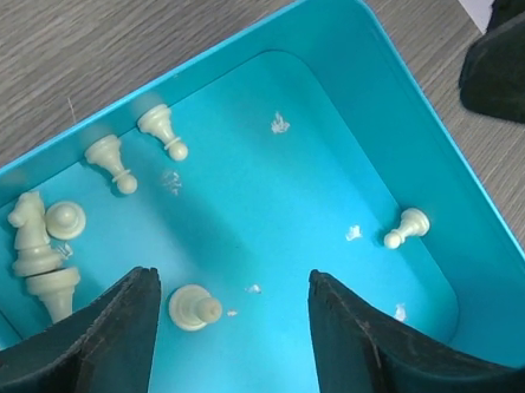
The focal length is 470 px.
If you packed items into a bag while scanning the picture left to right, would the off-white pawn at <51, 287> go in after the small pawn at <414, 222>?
No.
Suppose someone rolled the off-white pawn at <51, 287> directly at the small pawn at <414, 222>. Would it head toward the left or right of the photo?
Right.
